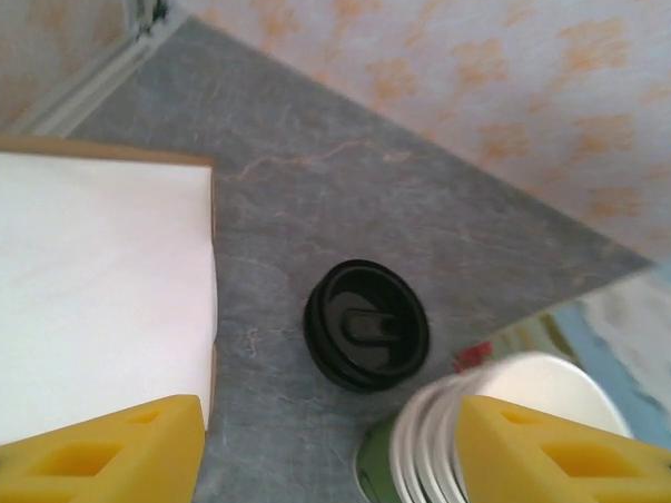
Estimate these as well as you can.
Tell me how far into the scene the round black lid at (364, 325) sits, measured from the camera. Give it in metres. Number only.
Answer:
0.312
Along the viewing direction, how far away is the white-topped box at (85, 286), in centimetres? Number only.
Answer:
27.9
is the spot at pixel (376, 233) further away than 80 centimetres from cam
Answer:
no
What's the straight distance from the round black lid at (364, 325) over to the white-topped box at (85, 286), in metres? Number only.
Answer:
0.189
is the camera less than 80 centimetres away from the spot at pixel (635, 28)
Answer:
yes
